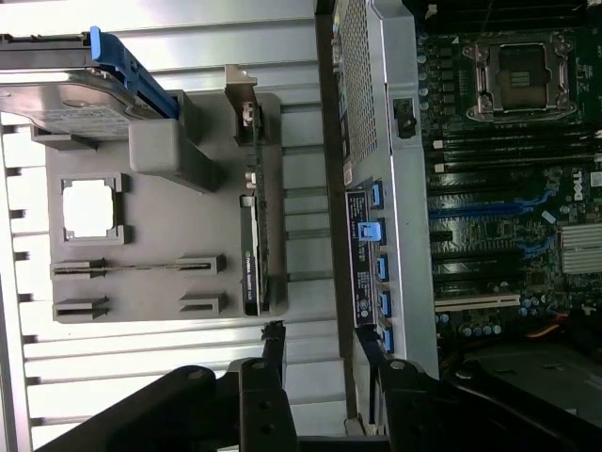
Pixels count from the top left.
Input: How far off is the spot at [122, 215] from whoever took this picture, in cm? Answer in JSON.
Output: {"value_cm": 34}
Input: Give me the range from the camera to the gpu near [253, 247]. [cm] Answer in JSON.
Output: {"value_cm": 27}
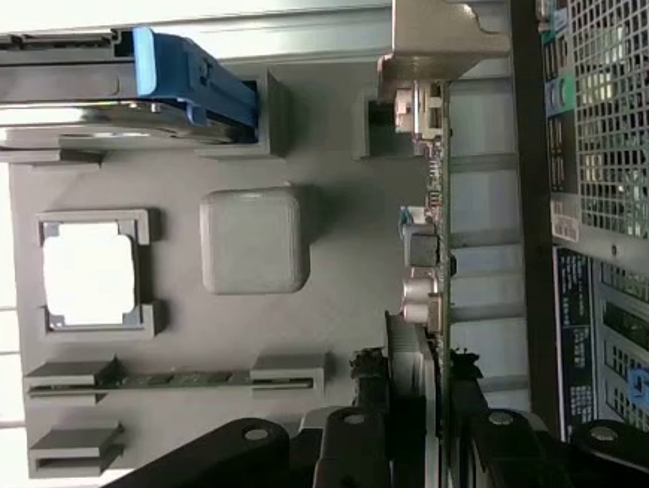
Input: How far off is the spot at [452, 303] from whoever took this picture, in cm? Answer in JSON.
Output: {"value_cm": 31}
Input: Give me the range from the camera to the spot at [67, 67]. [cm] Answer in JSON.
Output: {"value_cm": 15}
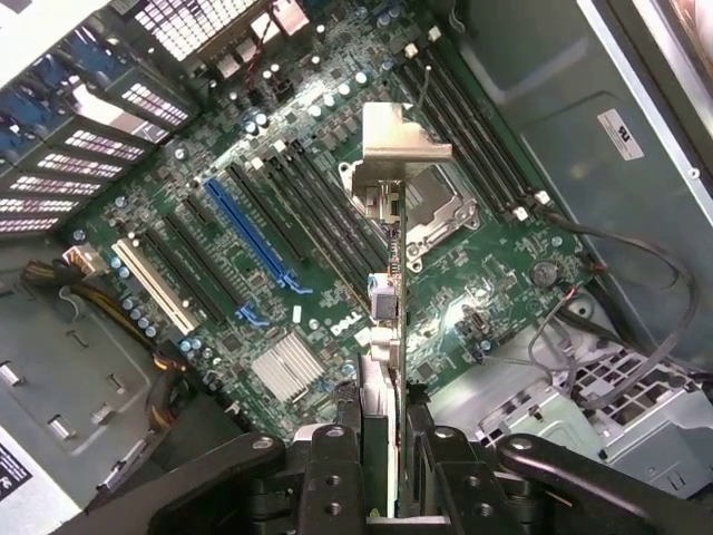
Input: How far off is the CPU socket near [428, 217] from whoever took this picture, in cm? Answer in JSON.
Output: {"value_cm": 34}
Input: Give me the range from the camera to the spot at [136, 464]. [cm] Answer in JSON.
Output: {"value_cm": 24}
